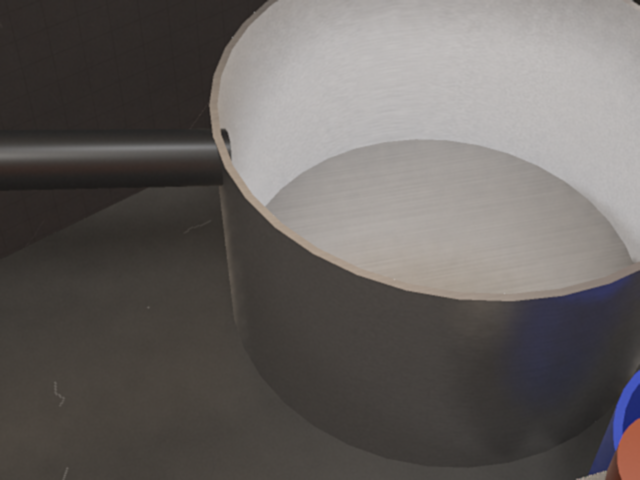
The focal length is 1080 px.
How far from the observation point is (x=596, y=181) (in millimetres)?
528

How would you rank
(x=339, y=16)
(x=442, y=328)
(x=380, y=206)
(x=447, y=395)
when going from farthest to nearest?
1. (x=380, y=206)
2. (x=339, y=16)
3. (x=447, y=395)
4. (x=442, y=328)

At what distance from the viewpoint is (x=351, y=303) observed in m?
0.38

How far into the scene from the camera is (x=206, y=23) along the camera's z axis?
2.792 feet

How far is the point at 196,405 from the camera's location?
461 mm

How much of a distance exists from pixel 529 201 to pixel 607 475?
30.0cm

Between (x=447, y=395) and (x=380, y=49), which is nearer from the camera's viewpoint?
(x=447, y=395)

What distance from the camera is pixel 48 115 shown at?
811 mm

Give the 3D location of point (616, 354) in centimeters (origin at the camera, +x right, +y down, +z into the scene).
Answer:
(11.3, 4.4, 41.1)

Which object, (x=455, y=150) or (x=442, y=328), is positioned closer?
(x=442, y=328)

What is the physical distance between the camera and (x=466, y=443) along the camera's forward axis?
428 mm

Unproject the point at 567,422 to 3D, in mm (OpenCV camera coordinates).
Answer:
(100, 74, 437)

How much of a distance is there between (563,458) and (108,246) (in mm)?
232

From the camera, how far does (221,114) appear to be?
0.43 meters

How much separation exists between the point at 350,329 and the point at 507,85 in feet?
0.65

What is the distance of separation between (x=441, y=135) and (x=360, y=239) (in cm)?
8.3

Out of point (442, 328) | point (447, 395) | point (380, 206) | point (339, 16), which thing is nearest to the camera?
point (442, 328)

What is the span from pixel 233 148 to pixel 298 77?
58 millimetres

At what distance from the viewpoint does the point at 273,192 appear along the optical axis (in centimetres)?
53.4

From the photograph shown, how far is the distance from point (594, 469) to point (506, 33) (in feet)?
0.72

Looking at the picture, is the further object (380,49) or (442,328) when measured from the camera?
(380,49)

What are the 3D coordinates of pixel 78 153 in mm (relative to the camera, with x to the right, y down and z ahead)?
(-86, -31, 387)

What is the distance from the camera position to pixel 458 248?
0.52 metres
